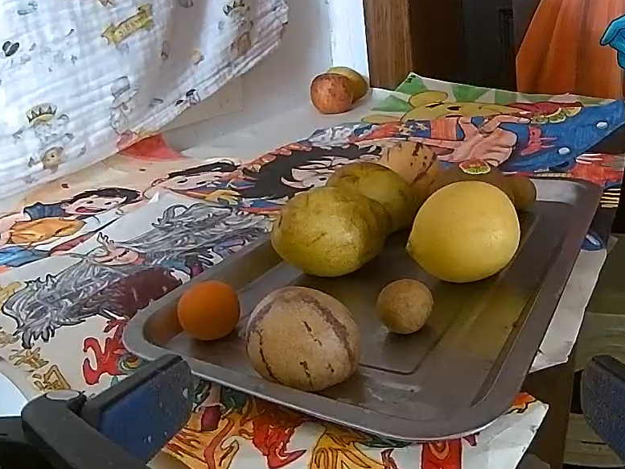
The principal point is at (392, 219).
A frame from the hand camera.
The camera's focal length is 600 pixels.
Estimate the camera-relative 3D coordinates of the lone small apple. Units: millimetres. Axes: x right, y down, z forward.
(-74, -173, 823)

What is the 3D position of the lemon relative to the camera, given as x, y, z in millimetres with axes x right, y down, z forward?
(40, 7, 314)

